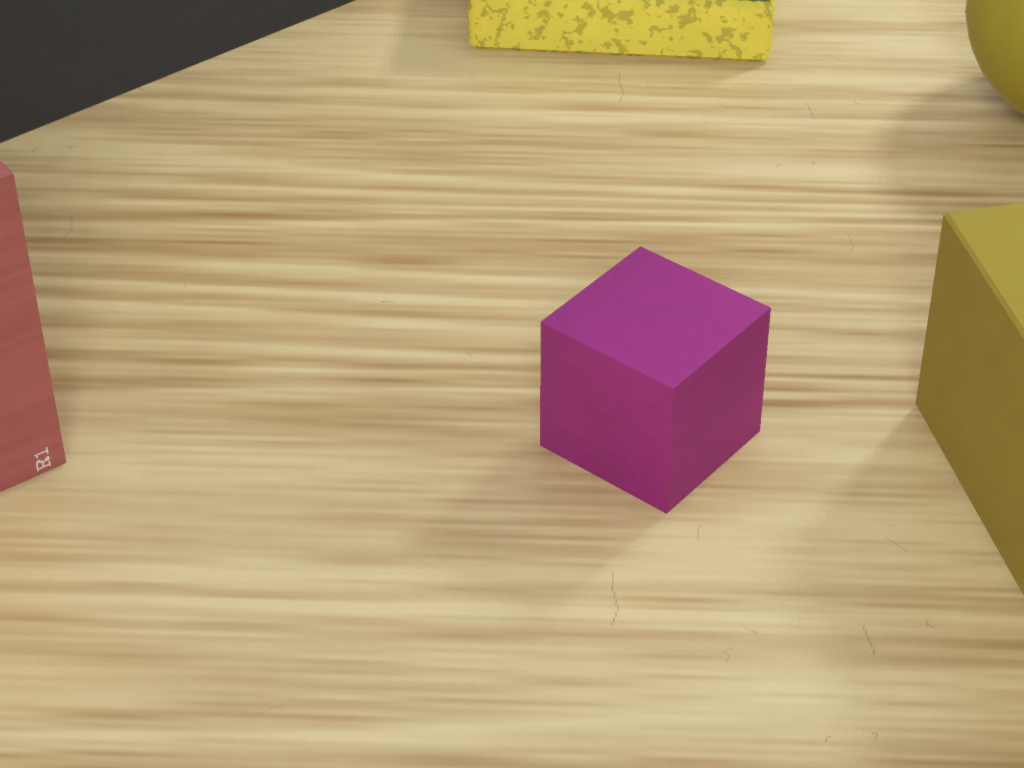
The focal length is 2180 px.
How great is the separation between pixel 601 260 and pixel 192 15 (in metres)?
0.147

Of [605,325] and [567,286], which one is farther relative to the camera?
[567,286]

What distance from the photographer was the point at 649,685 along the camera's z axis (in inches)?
17.24

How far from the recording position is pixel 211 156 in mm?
585

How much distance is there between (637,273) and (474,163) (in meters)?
0.110

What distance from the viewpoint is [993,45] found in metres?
0.566

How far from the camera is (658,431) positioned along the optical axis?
46.4cm

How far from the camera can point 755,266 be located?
21.47 inches

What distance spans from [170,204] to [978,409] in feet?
0.723

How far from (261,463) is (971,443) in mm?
157

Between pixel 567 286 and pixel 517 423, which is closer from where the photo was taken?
pixel 517 423

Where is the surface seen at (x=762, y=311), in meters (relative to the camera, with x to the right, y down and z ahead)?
(0.054, -0.016, 0.473)

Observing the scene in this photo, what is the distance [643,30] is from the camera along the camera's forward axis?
0.615 m

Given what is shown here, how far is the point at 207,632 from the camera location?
0.450 metres

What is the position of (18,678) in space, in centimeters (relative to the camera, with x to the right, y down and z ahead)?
(-10.0, 5.9, 44.0)

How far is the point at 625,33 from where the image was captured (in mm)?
616

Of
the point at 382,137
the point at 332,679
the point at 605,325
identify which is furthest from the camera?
the point at 382,137
